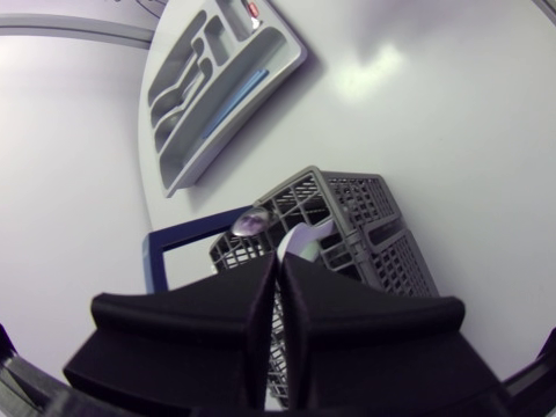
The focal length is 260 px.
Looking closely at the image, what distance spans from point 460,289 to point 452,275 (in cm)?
1.7

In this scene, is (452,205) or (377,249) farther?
(452,205)

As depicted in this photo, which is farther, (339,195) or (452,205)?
(452,205)

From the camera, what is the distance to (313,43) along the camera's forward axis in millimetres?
281

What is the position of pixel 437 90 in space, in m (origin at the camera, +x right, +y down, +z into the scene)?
(0.151, -0.108, 0.196)

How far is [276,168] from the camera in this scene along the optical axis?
0.346m

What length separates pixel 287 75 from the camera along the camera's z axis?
0.315 meters

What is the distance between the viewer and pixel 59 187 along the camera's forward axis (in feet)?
1.768

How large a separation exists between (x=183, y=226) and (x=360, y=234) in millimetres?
106

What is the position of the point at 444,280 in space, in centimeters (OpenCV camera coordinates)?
(16.0, 7.3, 21.1)

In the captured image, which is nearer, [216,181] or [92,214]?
[216,181]

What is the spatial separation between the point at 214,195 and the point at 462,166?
379 mm

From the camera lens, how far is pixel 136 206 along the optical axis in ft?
2.279

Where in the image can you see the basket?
(364, 220)

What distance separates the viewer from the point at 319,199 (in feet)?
0.532

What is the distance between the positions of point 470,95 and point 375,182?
0.414 feet

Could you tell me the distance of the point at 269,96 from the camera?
0.339m

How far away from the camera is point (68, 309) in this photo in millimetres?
443
